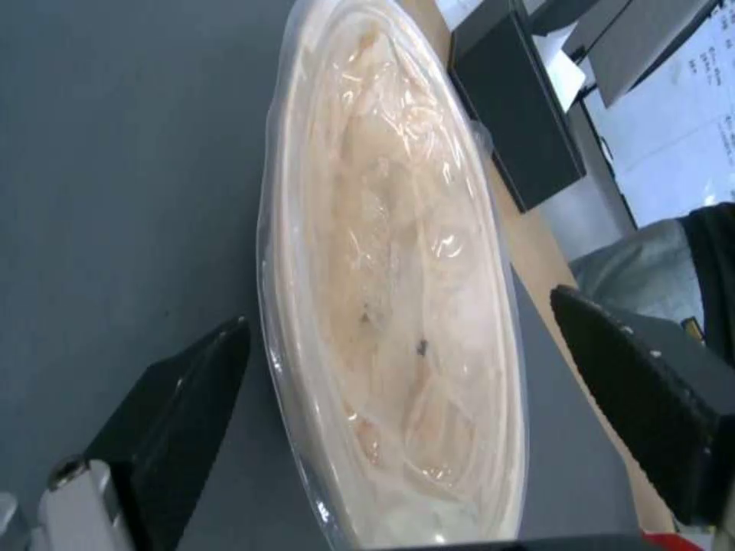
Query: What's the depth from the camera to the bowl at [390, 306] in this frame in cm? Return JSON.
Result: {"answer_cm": 18.4}
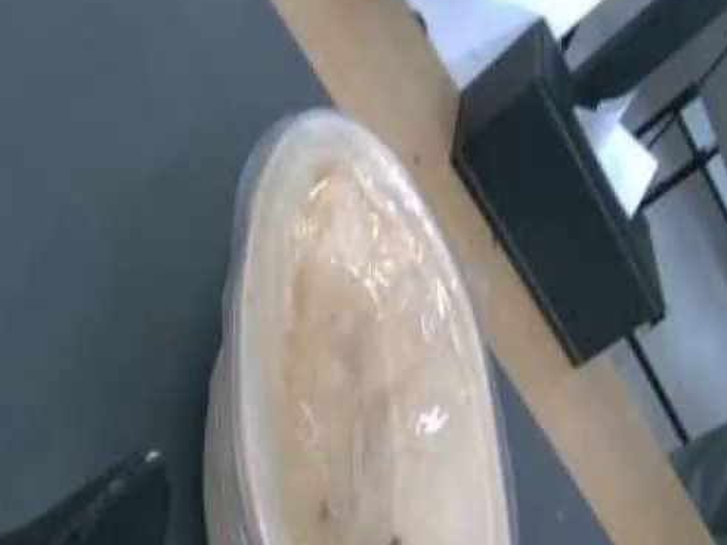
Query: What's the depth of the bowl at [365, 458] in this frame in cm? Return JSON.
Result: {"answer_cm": 29.7}
